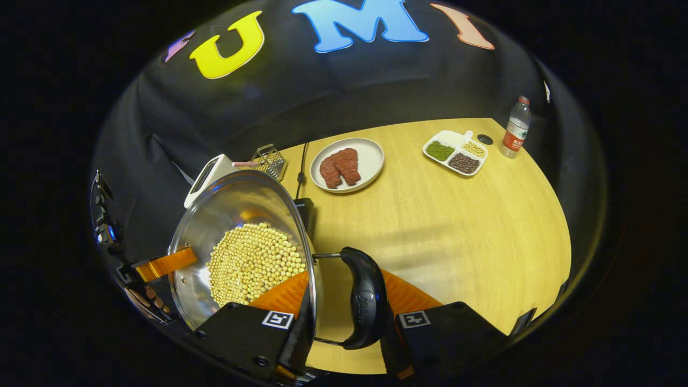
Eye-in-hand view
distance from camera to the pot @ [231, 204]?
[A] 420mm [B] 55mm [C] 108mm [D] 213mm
[D]

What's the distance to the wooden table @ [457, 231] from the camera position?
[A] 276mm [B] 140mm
[A]

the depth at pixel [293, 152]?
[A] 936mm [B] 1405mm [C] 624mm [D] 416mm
[C]

